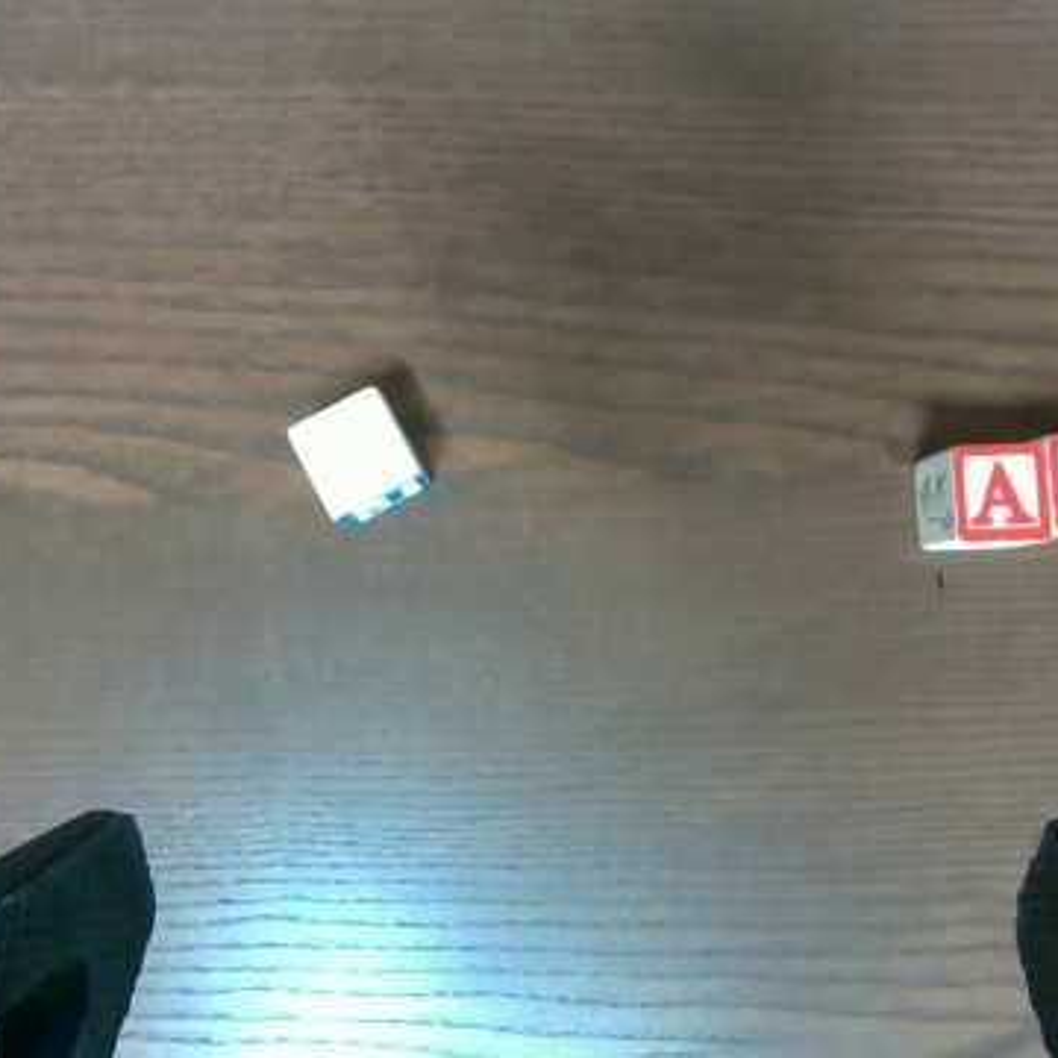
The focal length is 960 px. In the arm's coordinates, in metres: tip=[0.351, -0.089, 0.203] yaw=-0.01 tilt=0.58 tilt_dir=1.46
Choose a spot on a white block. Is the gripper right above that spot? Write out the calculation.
White block: pixel (357, 459)
Going straight down, the gripper lands at: (528, 712)
Gap right in the image ≈ -0.053 m
Gap up in the image ≈ 0.074 m
Image right, in the arm's axes = (cos(yaw), sin(yaw)) = (cos(-0.01), sin(-0.01)) = (1.000, -0.010)
Image up, in the arm's axes = (-sin(yaw), cos(yaw)) = (0.010, 1.000)
Move = gap right × image right + gap up × image up = -0.053 × (1.000, -0.010) + 0.074 × (0.010, 1.000) = (-0.052, 0.075) m
Goal = tip + move = (0.351, -0.089) + (-0.052, 0.075) = (0.299, -0.014) m
Length of the move = √((-0.052)² + 0.075²) = 0.091 m
Lined up (within 0.02 m)? 0.091 ≥ 0.02, so no
